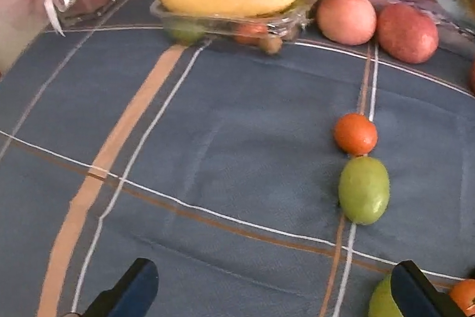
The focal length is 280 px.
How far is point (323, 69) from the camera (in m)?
0.285
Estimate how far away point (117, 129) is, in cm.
25.4
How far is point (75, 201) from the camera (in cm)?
21.9
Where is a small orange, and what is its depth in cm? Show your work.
Location: (354, 134)
Edge pixels: (338, 120), (373, 148)
Span in pixels = sqrt((373 - 338)**2 + (148 - 120)**2) = 45 px
Real span ~ 3.7 cm
Distance = focal length * real span / span in pixels = 280 * 3.7 / 45 = 23.0 cm
